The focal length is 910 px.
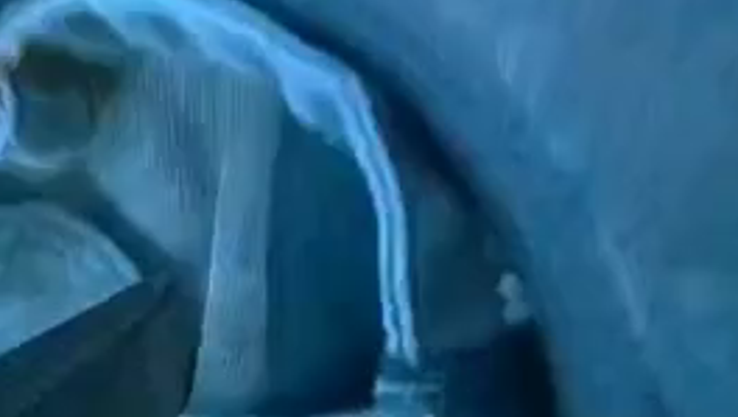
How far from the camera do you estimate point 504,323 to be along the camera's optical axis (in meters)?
0.11

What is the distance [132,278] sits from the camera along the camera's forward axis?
0.389ft

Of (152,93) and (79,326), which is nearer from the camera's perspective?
(79,326)

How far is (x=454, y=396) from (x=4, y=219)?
0.06m

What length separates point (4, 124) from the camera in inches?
4.64

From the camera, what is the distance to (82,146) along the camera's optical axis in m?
0.12

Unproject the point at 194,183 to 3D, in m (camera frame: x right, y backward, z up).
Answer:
(-0.022, -0.115, 0.003)

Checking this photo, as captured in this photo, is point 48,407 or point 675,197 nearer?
point 48,407

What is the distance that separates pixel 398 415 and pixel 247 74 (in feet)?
0.15

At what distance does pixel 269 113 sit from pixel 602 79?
40 millimetres

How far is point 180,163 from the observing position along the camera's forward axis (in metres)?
0.12

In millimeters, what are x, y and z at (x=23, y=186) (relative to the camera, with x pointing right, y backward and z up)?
(-45, -120, 3)

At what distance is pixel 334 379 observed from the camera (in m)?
0.12

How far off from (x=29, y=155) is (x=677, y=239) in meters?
0.08

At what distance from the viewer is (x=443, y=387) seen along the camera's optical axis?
0.359 ft

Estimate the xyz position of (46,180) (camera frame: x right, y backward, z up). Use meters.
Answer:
(-0.042, -0.120, 0.004)

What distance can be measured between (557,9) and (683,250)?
3.1 centimetres

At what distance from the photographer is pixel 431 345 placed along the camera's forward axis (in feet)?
0.36

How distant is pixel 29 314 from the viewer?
122mm

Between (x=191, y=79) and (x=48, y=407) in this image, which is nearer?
(x=48, y=407)
